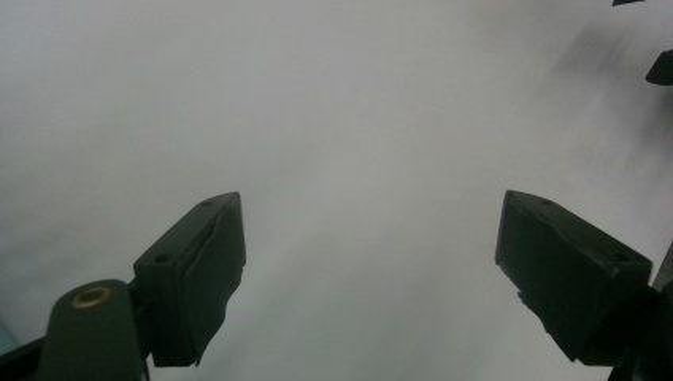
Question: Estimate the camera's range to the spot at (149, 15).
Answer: Roughly 8.3 inches.

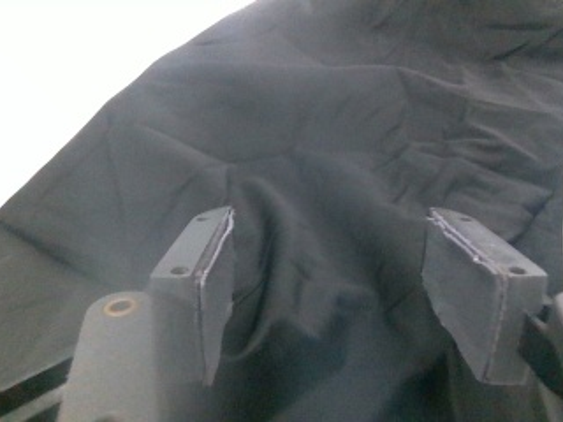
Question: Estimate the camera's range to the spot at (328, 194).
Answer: Roughly 6.5 inches.

